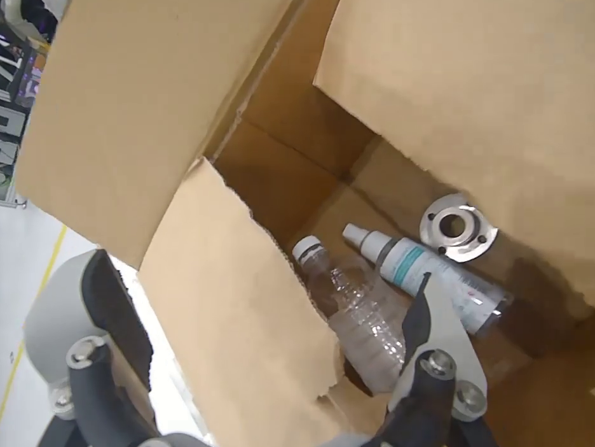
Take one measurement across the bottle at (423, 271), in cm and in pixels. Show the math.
Real span ~ 14.6 cm
Opposite edges: (348, 224), (498, 319)
Span in the image = sqrt((498 - 348)**2 + (319 - 224)**2) = 178 px
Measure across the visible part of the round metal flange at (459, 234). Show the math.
Real span ~ 5.4 cm
Opposite edges: (430, 206), (480, 254)
Span in the image = sqrt((480 - 430)**2 + (254 - 206)**2) = 69 px
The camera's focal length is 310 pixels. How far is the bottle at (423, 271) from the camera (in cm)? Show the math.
Depth = focal length * real span / span in the image = 310 * 14.6 / 178 = 25.4 cm
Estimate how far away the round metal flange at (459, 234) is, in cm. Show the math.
Depth = focal length * real span / span in the image = 310 * 5.4 / 69 = 24.3 cm
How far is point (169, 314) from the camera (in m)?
0.220
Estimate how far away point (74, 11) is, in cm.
18.4
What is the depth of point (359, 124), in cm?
27.8
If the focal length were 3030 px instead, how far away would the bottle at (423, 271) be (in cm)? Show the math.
Depth = focal length * real span / span in the image = 3030 * 14.6 / 178 = 248.5 cm
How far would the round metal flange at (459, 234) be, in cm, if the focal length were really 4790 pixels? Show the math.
Depth = focal length * real span / span in the image = 4790 * 5.4 / 69 = 374.9 cm
